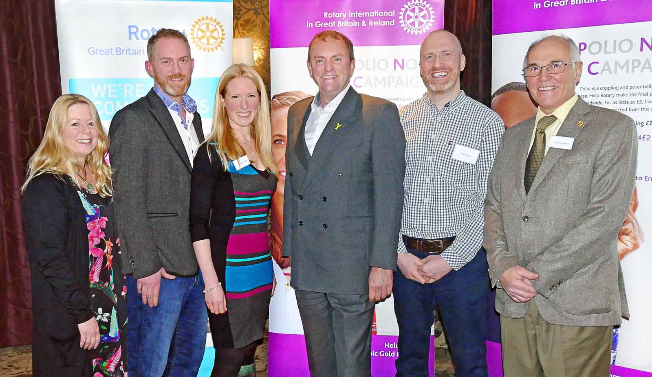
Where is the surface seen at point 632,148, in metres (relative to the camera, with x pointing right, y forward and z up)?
(1.29, 2.06, 0.17)

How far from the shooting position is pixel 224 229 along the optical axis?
2.36m

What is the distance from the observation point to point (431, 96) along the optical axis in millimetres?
2605

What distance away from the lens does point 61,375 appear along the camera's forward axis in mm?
2172

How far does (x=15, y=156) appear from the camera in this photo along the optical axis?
4094mm

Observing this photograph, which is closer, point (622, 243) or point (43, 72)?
point (622, 243)

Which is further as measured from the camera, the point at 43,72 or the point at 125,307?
the point at 43,72

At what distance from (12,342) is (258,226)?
320 cm

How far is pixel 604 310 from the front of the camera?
2.06 metres

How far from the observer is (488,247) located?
92.2 inches

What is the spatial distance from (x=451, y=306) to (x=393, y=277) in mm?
331

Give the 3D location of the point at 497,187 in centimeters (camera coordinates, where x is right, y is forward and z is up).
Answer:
(83, 236, 0)

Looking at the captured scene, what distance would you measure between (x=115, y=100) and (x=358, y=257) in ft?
6.26

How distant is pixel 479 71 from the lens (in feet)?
13.4

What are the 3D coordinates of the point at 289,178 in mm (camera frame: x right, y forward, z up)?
(-188, 2520, 51)

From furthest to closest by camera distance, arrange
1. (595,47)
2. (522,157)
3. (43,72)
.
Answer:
(43,72)
(595,47)
(522,157)

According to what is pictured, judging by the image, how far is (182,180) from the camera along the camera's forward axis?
253cm

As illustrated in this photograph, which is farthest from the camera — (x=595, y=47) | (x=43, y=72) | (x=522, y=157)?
(x=43, y=72)

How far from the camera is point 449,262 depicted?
241 centimetres

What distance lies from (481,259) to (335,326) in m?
0.81

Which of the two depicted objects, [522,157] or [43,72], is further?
[43,72]

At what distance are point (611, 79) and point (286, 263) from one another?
2.24 m

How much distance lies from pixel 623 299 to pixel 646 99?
111 centimetres
